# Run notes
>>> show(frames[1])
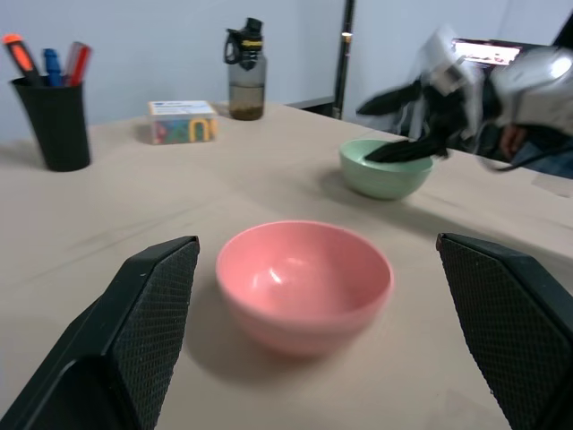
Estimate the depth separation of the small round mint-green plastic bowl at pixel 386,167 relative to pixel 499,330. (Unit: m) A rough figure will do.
0.37 metres
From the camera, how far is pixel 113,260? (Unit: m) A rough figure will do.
0.34 metres
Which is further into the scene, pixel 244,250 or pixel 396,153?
pixel 396,153
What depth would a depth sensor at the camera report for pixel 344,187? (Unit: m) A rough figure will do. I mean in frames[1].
0.51 metres
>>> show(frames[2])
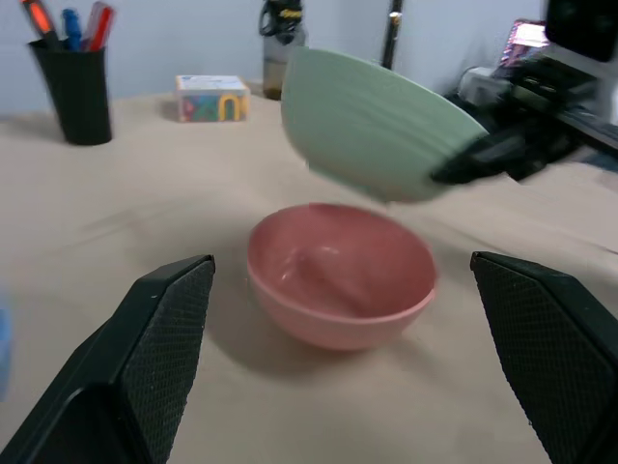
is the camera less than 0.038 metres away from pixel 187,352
no
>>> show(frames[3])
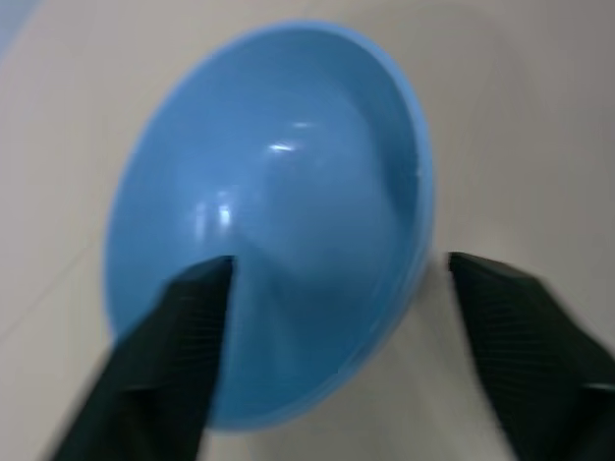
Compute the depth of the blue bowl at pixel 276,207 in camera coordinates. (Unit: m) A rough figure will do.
0.18 metres
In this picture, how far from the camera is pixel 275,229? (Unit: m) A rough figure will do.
0.18 metres
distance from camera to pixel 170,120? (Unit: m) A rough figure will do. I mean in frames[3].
0.18 metres
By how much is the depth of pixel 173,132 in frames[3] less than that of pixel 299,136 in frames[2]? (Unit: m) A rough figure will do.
0.06 metres
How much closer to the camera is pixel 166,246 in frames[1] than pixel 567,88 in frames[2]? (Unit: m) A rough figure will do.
0.13 metres
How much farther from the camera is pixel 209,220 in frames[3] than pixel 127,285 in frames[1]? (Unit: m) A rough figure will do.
0.12 metres
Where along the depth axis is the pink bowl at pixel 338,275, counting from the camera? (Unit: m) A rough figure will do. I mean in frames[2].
0.31 metres
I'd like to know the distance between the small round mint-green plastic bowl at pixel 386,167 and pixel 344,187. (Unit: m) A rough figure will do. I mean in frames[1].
0.08 metres
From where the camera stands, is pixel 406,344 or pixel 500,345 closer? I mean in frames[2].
pixel 500,345
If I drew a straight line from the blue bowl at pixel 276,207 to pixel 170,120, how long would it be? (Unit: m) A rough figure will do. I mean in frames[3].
0.06 metres
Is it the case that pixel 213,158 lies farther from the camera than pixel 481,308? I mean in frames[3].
yes
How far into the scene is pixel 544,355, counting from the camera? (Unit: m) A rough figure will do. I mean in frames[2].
0.07 metres
